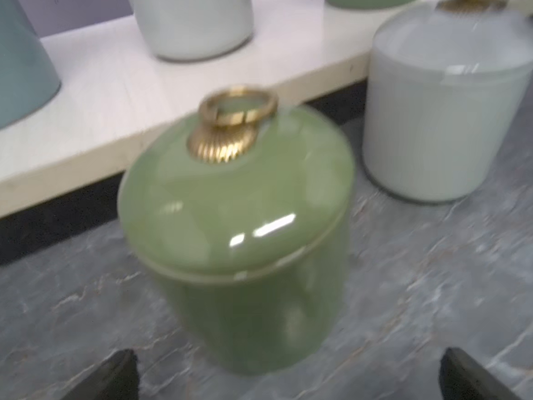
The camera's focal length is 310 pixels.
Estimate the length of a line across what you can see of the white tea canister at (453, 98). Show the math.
Physical size ~ 7.1 cm
Edges: (370, 60), (509, 124)
Size in the image = sqrt((509 - 370)**2 + (124 - 60)**2) = 153 px
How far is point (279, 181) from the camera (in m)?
0.087
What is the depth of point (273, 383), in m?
0.125
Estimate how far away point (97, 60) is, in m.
0.212
